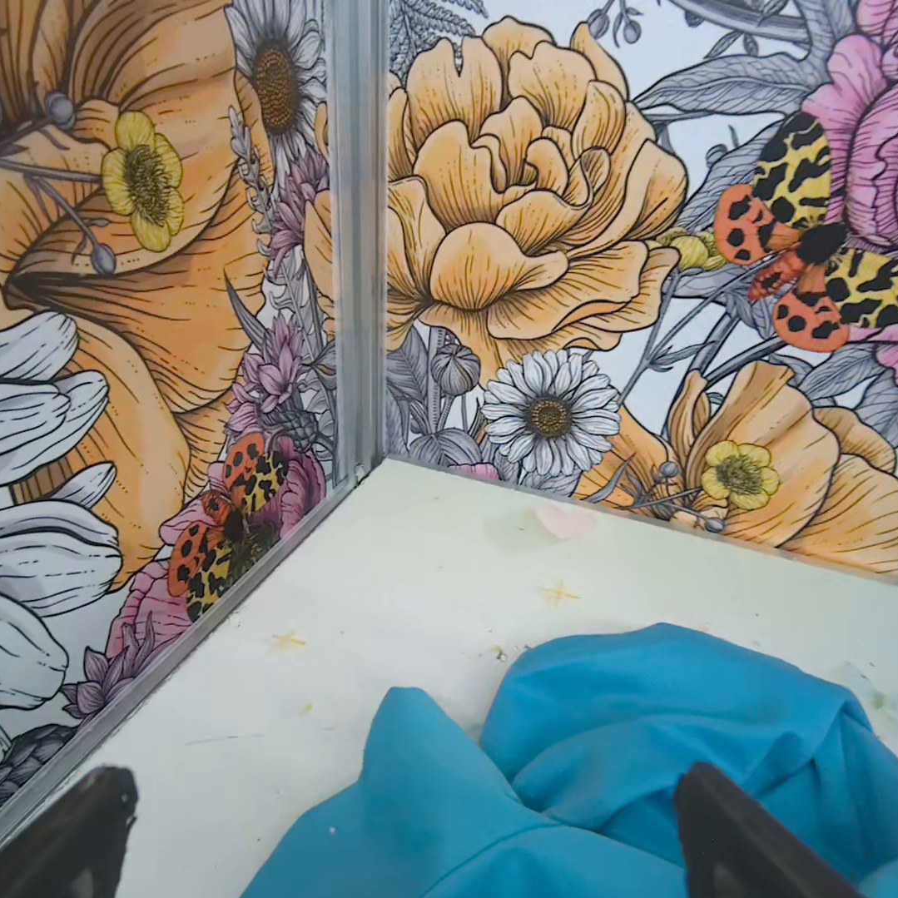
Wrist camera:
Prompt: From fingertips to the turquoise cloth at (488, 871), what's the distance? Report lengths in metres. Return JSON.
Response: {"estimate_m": 0.120}

